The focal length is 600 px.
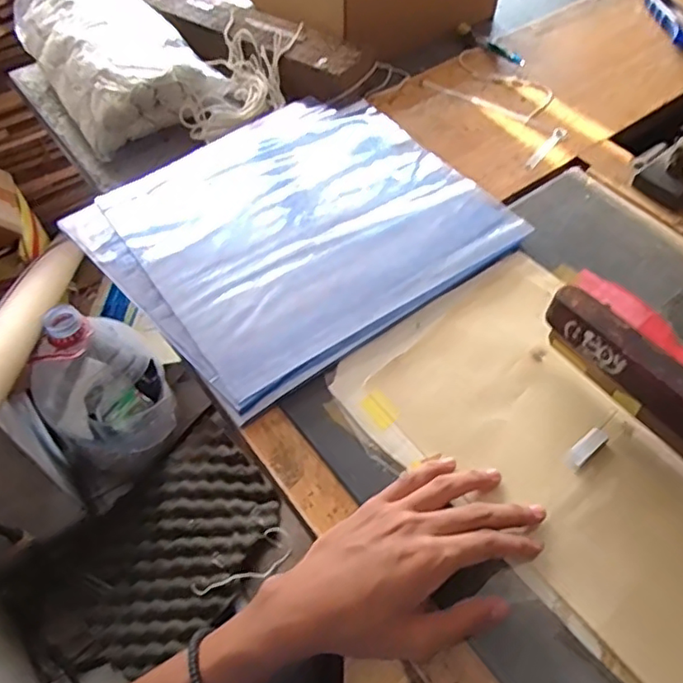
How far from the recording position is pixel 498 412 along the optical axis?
17.81 inches

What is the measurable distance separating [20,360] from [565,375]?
804 mm

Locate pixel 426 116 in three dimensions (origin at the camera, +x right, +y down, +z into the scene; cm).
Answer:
(9.7, -25.6, 68.5)

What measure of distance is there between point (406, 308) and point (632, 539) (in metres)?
0.233

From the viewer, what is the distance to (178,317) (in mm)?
498

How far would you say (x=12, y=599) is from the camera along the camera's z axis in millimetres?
1204

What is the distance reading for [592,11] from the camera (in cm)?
83.1

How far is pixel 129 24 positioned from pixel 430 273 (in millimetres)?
467

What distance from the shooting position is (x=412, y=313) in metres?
0.506

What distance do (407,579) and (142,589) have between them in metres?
1.011

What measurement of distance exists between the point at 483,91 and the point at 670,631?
0.585m

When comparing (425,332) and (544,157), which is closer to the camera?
(425,332)

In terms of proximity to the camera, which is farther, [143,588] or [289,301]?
[143,588]

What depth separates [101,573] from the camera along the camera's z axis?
4.003ft

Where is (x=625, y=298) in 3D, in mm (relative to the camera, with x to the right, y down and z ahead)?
(243, -37, 513)

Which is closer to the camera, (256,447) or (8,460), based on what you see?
(256,447)

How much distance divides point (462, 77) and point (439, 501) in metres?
0.551

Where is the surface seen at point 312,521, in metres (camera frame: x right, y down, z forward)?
(-0.020, 0.123, 0.410)

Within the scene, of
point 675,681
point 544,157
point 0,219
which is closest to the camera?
point 675,681

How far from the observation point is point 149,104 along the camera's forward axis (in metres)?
0.655

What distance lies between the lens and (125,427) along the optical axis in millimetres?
1142

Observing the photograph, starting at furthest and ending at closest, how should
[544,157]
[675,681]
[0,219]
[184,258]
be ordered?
[0,219] > [544,157] > [184,258] > [675,681]

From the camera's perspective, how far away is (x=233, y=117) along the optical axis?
0.680 meters
